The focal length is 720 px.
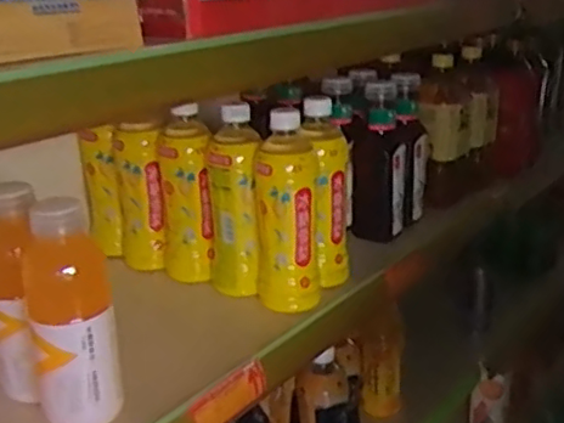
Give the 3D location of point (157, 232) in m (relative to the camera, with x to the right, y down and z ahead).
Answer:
(-0.151, 0.026, 0.874)

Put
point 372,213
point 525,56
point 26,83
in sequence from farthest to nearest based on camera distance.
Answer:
point 525,56 > point 372,213 > point 26,83

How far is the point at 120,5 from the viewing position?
20.75 inches

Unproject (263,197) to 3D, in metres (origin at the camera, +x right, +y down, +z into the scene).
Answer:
(-0.019, -0.014, 0.724)

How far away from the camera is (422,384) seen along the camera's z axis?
131.0 cm

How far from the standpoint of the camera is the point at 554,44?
135.9 cm

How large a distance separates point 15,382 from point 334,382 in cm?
38.4

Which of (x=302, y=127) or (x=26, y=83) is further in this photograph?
(x=302, y=127)

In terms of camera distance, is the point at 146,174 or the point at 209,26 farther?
the point at 146,174

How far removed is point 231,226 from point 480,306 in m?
0.683

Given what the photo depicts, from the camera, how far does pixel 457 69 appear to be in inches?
41.44

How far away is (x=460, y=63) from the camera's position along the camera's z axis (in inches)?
41.42

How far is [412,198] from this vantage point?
0.974 meters

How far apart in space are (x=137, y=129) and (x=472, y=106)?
1.571 ft

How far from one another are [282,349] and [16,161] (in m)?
0.314

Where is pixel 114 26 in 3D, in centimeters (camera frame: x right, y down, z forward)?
(-12.2, -13.5, 52.6)

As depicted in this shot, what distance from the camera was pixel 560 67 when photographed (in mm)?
1409

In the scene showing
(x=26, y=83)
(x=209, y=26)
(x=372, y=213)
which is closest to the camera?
(x=26, y=83)

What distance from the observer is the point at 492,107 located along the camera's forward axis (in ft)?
3.469

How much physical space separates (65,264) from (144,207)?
305 millimetres

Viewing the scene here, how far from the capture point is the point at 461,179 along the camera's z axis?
1065 millimetres

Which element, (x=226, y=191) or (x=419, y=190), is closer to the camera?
(x=226, y=191)

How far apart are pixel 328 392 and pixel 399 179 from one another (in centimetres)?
28.2
